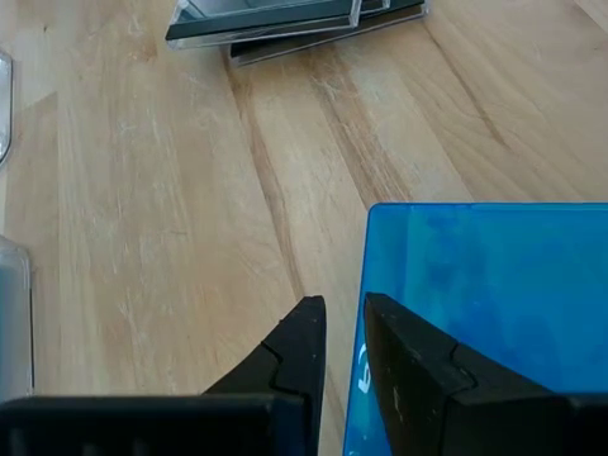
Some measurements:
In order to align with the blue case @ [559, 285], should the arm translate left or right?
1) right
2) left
1
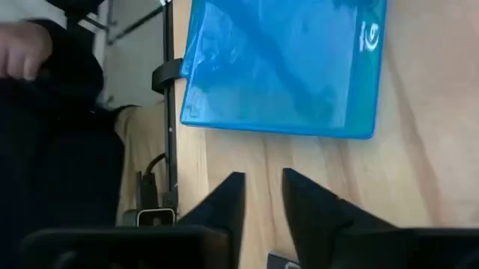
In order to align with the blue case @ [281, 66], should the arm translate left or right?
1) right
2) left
1
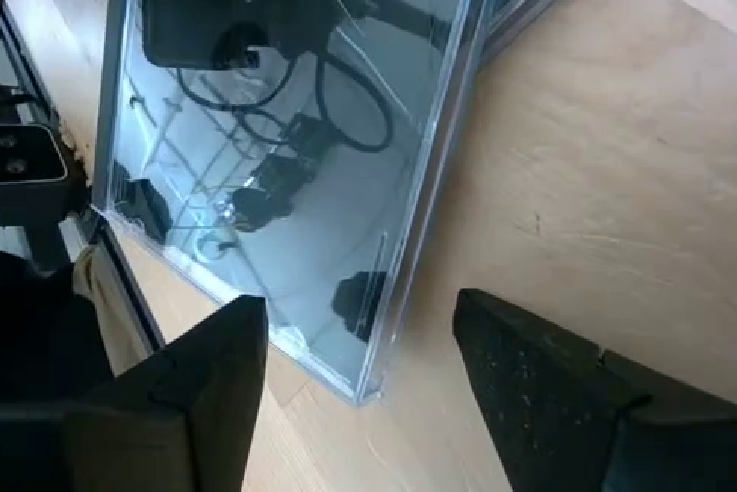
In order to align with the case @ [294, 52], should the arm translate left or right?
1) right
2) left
2
